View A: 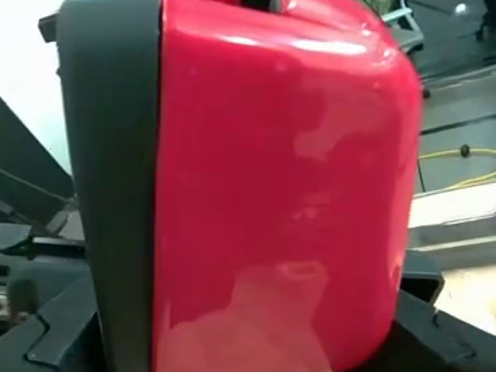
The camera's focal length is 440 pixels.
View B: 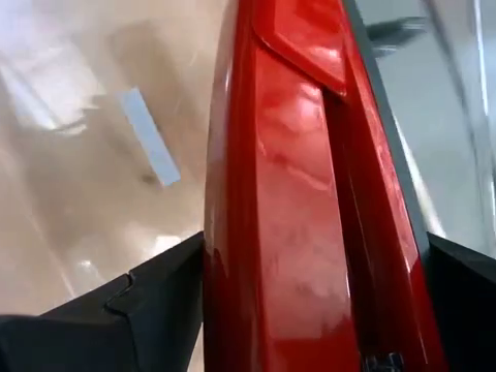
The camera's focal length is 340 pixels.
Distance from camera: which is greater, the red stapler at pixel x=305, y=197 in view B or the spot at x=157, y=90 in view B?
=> the spot at x=157, y=90 in view B
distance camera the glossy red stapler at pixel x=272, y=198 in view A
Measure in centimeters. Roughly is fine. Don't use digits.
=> six centimetres
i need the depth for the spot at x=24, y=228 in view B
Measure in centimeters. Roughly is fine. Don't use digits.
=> fifteen centimetres
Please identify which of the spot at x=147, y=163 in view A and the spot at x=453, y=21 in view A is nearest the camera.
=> the spot at x=147, y=163 in view A
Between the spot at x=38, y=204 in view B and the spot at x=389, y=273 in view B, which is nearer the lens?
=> the spot at x=389, y=273 in view B
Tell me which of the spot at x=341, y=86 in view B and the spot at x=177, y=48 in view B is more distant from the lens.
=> the spot at x=177, y=48 in view B
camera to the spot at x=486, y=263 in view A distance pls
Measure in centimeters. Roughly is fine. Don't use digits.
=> fifty-six centimetres
